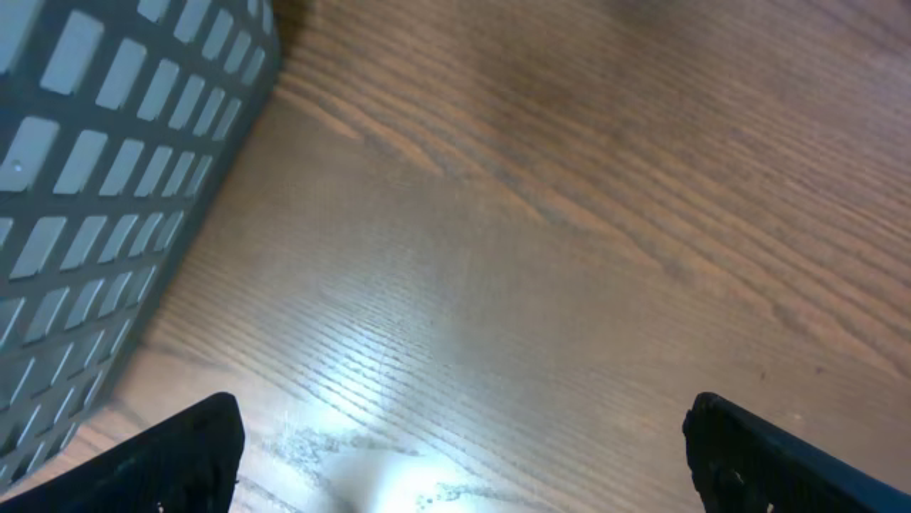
(1) How far left or right should I steer the arm to line up with the grey slatted basket at (137, 77), in inches? Reply in plain English.
Solution: Just about 4.9 inches to the left.
(2) What vertical offset, in the gripper frame, lies between the grey slatted basket at (137, 77) and the gripper's approach axis, in inches? Reply in plain English.
Solution: Shift 2.2 inches up to line up.
(3) What's the forward offset of the grey slatted basket at (137, 77) from the fingertips along the tool axis, in inches? Reply in plain English.
Solution: Estimated 4.7 inches.
